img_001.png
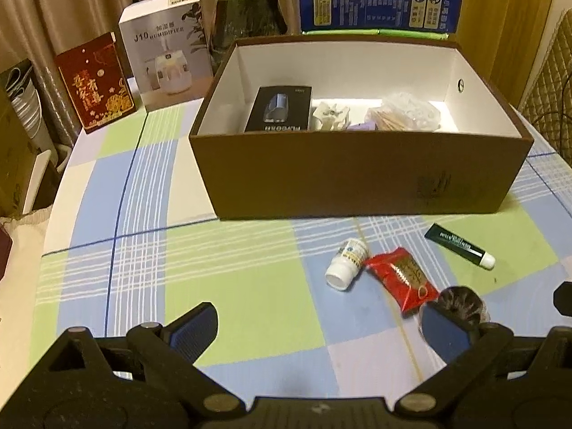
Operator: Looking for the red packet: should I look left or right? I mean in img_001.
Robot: right
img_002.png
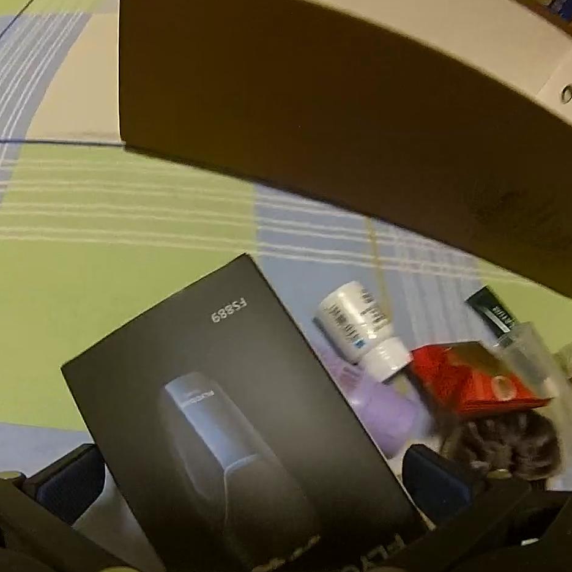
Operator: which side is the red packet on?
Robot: right
